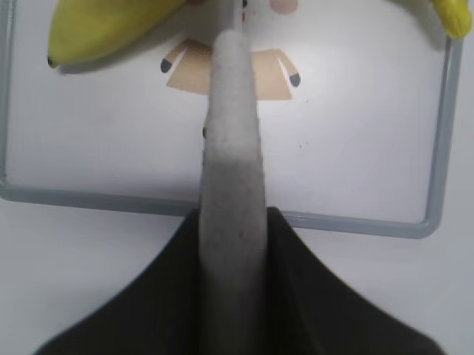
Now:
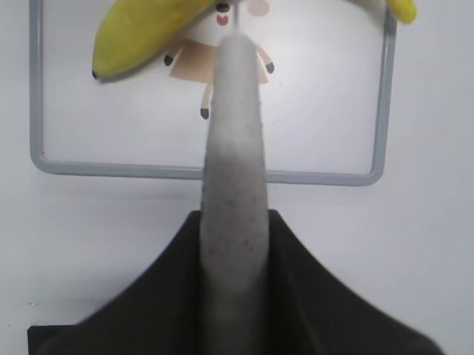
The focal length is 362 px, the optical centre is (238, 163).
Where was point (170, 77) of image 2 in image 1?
[167, 86]
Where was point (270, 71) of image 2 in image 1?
[295, 84]
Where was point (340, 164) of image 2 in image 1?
[382, 208]
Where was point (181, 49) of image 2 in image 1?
[183, 52]
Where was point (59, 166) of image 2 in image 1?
[25, 193]
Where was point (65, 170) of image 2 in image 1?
[32, 199]
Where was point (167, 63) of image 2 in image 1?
[163, 70]
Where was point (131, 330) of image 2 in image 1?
on the gripper
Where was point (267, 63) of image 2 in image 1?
[292, 74]
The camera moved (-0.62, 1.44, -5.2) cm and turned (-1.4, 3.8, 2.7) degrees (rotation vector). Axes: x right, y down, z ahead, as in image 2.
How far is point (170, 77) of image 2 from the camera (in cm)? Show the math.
In image 1: (167, 86)
Lens distortion: small
Without the rotation = (167, 86) rotated by (1.4, -3.8, -2.7) degrees = (137, 79)
Disparity in x = 137 - 170 = -33 px
Pixels from centre = 137 - 238 = -101 px
Depth = (focal length × move right - pixels from centre × move ahead) / disparity = (362 × (-0.62) - (-101) × (-5.2)) / (-33) = (-224.44 - 525.2) / (-33) = -749.64 / (-33) = 22.7 cm
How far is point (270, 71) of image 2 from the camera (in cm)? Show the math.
In image 1: (295, 84)
Lens distortion: small
Without the rotation = (295, 84) rotated by (1.4, -3.8, -2.7) degrees = (267, 73)
Disparity in x = 267 - 270 = -3 px, too small to triangulate
Estimated depth ≈ 22.9 cm
